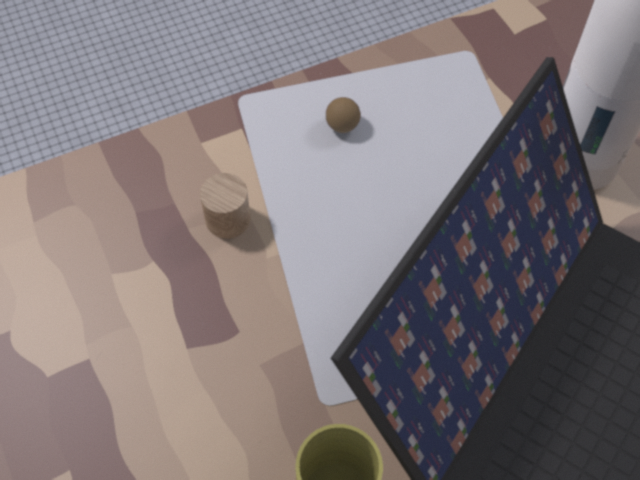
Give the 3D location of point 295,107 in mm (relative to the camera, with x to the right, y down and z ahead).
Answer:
(-28, -152, 1046)

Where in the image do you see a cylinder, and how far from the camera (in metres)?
[225, 205], 0.920 metres

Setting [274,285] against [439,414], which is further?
[274,285]

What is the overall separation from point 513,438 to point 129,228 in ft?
1.461

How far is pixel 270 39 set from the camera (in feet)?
6.635

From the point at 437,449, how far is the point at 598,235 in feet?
1.001

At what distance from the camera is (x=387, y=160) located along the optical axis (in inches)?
39.76

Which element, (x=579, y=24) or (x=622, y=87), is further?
(x=579, y=24)

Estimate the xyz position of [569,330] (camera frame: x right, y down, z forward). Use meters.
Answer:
(0.245, 0.089, 0.896)

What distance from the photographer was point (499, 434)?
0.844 m

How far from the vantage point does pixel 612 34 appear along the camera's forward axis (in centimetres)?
80.2

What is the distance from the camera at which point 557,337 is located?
2.931ft

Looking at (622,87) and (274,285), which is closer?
(622,87)

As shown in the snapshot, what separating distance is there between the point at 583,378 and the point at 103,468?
1.506 feet

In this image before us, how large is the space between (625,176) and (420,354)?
1.281 feet

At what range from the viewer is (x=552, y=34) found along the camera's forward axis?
43.50 inches

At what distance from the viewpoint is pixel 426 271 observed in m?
0.738

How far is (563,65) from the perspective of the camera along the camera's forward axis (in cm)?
108.1
